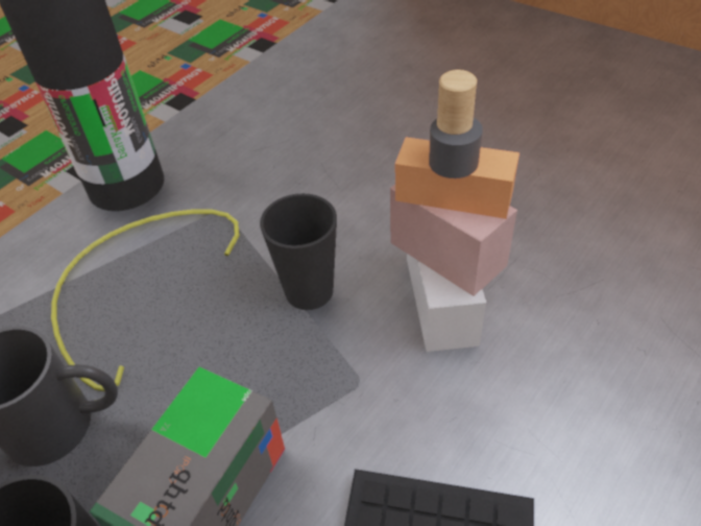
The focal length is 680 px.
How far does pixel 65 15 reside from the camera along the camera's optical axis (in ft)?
1.864

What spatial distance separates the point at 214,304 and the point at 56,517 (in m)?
0.226

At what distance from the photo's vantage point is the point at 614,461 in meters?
0.517

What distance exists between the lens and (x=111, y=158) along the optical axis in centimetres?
68.0

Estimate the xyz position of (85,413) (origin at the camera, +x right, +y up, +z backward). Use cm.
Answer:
(-21.9, -12.5, -55.0)

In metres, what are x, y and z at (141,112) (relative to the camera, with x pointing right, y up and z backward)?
(-0.217, 0.156, -0.692)

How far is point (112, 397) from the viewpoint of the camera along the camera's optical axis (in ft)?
1.734

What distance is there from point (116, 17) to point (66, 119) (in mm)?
2197

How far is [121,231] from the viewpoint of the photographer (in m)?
0.706

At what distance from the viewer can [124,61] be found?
650 millimetres

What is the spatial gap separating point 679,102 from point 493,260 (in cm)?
41.6

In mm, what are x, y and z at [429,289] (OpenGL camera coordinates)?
(64, -22, -557)

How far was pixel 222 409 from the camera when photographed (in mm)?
474

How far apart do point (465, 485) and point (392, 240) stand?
0.207 m

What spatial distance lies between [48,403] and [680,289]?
1.777ft

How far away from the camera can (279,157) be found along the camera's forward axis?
2.552ft

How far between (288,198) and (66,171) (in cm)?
160.4

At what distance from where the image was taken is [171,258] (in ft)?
2.231
